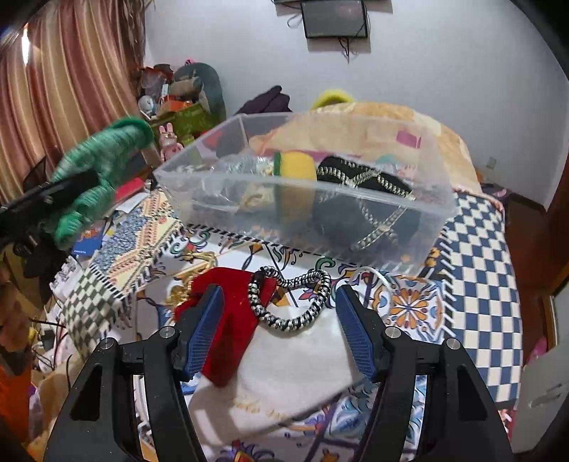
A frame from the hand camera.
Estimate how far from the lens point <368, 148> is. 23.6 cm
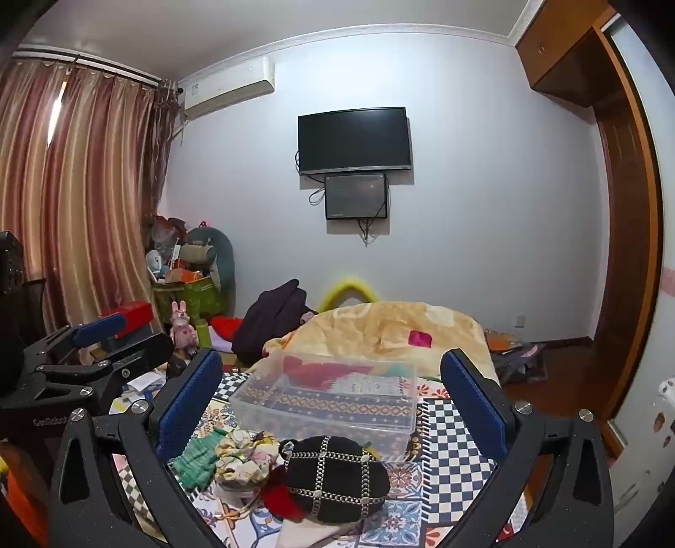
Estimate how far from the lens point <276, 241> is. 183.0 cm
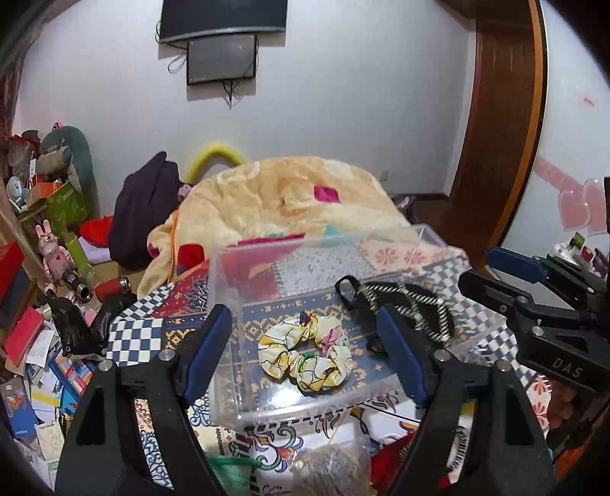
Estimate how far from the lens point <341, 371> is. 17.6 cm
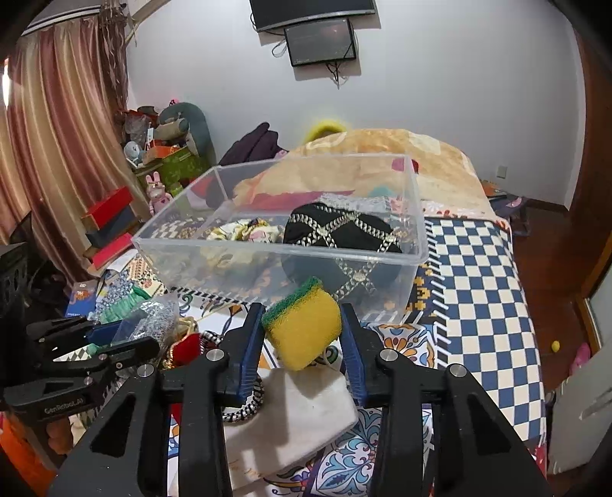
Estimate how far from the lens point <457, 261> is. 19.0 cm
